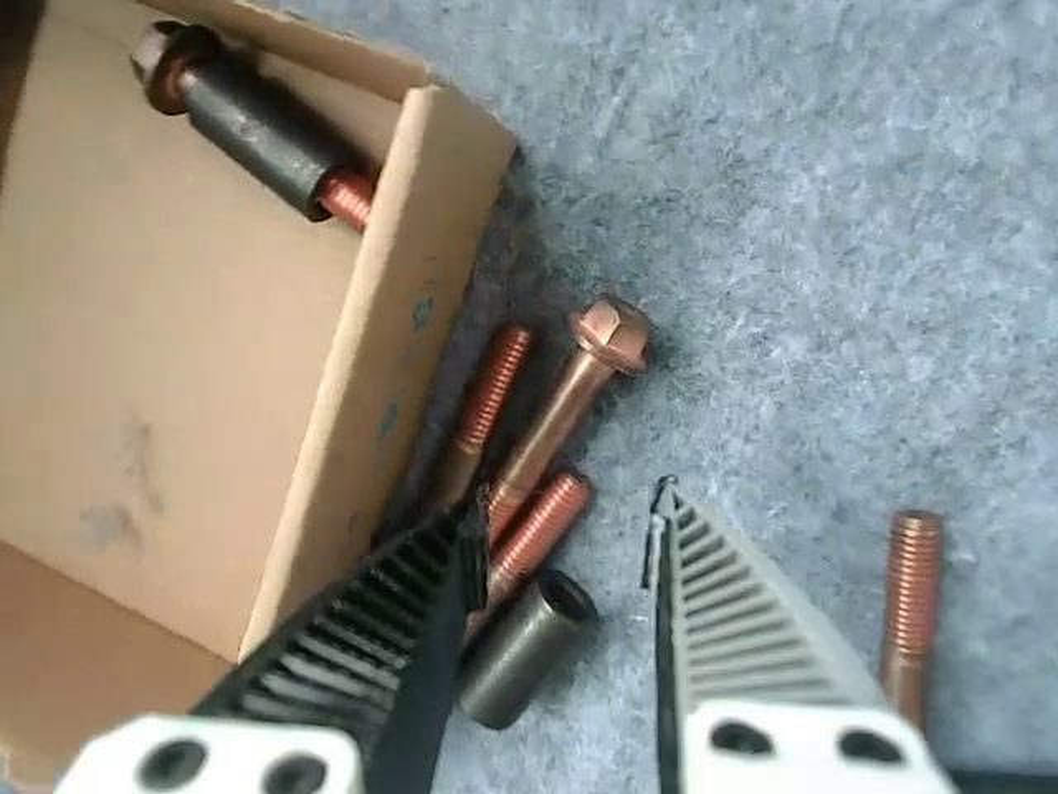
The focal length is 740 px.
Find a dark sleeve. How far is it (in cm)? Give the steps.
Location: (524, 645)
Opposite edges: (464, 713), (580, 588)
Size in pixels = √((580 − 464)² + (713 − 588)²) = 171 px
Physical size ≈ 3.8 cm
Distance from the camera = focal length × physical size / size in pixels = 740 × 3.8 / 171 = 16.4 cm
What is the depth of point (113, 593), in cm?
20.4
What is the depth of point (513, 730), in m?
0.19
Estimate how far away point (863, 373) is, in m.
0.15
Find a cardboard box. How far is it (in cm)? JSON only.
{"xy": [357, 414], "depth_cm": 13.2}
